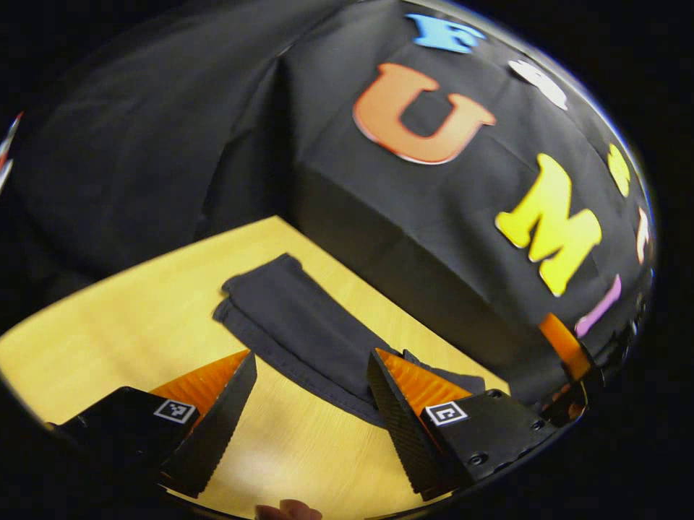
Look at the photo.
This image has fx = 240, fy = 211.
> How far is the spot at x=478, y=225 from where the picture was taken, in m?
0.447 m.
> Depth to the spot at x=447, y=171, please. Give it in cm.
42.6 cm.
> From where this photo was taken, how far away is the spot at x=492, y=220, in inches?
17.2 in.
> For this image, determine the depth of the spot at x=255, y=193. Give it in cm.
53.0 cm.
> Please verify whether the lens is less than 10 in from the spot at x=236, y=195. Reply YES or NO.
NO.
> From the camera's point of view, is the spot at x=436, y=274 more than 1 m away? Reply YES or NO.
NO.
